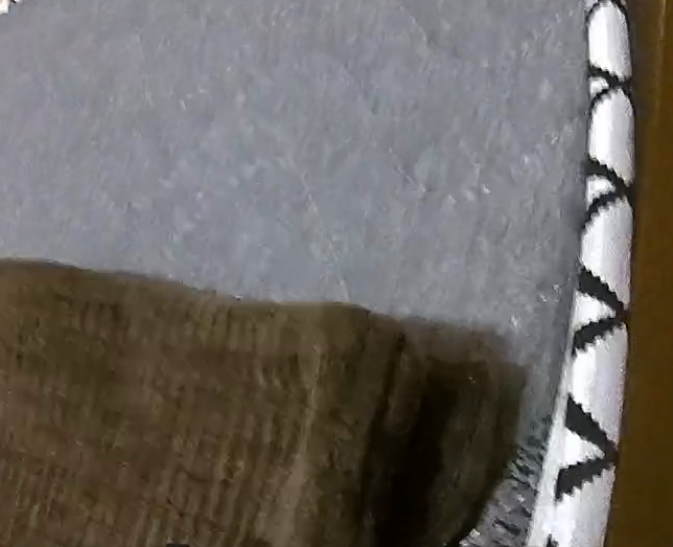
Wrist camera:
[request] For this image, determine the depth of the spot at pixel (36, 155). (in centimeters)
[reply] 39.2 centimeters
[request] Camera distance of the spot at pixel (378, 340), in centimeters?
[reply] 17.1 centimeters
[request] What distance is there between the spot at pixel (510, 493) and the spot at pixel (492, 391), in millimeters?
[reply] 26 millimeters
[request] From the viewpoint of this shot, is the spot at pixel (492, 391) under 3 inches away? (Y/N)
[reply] N
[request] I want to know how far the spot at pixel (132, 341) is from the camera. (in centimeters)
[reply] 21.5 centimeters
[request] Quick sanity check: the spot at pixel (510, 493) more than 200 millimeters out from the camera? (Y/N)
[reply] N
